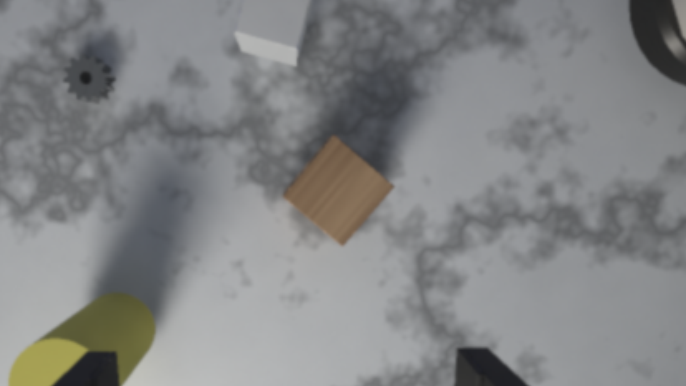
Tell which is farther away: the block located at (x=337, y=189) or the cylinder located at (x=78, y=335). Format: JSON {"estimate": "block"}
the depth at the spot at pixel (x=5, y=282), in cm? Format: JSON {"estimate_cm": 24.7}
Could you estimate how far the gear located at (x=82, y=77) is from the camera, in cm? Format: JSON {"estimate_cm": 23.9}
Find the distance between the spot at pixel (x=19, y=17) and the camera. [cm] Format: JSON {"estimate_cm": 24.1}
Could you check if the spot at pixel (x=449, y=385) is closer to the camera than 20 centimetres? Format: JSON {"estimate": false}
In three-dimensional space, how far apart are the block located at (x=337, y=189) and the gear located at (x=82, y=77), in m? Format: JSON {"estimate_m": 0.139}
